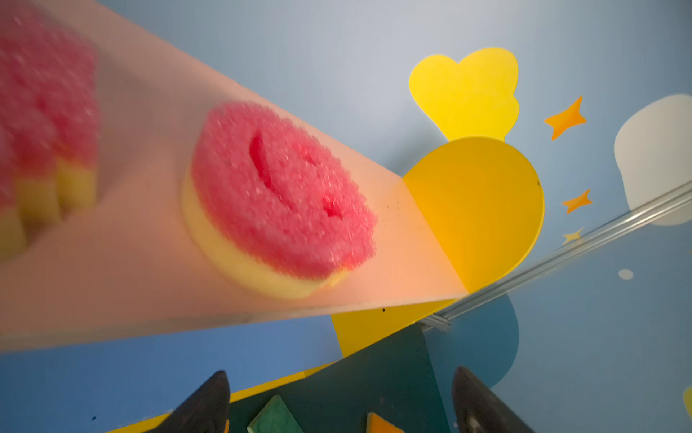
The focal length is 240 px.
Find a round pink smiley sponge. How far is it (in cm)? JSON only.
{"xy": [279, 218], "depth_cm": 10.2}
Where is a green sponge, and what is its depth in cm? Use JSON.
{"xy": [275, 420], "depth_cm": 44.6}
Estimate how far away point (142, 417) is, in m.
0.255
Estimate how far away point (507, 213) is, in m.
0.300
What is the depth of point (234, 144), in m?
0.106
